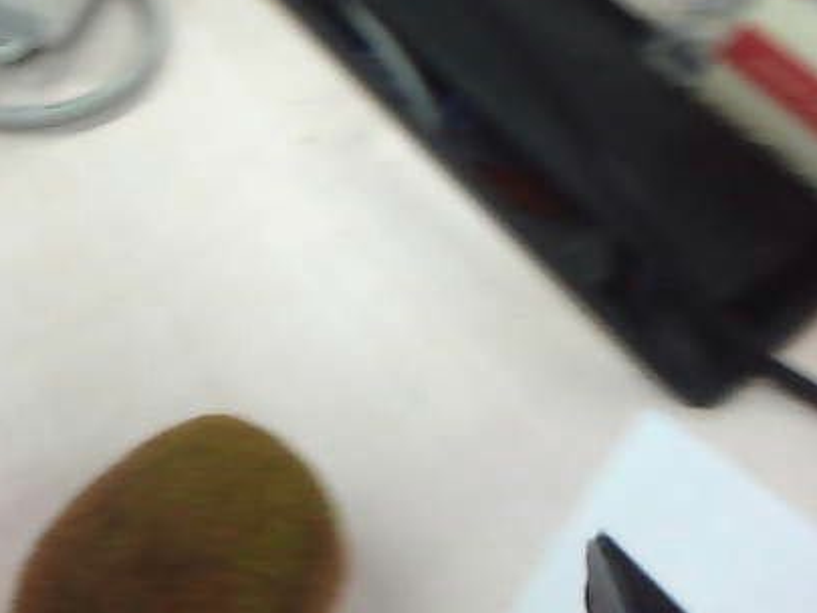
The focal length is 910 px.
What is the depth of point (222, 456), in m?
0.185
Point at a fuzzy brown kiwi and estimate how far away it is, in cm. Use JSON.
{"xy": [192, 565], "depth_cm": 17.1}
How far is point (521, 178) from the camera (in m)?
0.289
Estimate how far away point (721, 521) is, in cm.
23.6
